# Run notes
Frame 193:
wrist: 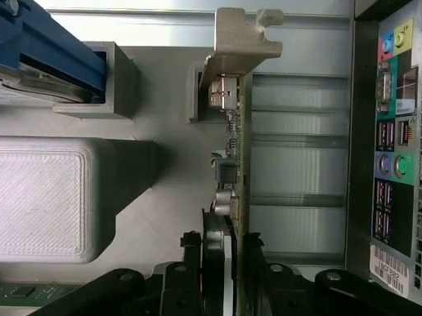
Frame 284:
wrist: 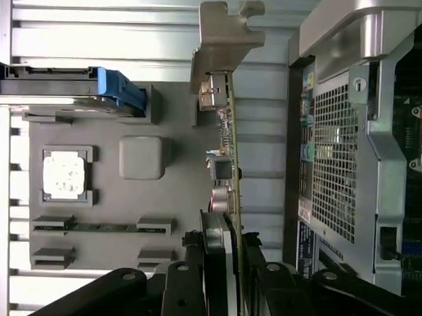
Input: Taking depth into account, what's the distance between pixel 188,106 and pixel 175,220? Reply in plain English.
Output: As the crow flies, pixel 188,106 to pixel 175,220 is 125 millimetres.
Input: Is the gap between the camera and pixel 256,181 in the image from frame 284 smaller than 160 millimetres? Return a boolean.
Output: False
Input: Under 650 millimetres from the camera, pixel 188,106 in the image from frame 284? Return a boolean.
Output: True
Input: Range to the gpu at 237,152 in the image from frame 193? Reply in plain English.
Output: The gpu at 237,152 in the image from frame 193 has a depth from the camera of 138 millimetres.
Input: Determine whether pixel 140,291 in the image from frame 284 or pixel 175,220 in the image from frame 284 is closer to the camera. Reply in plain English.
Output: Between pixel 140,291 in the image from frame 284 and pixel 175,220 in the image from frame 284, the one more in the foreground is pixel 140,291 in the image from frame 284.
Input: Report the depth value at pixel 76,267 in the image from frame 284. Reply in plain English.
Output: From where the picture was taken, pixel 76,267 in the image from frame 284 is about 356 millimetres away.
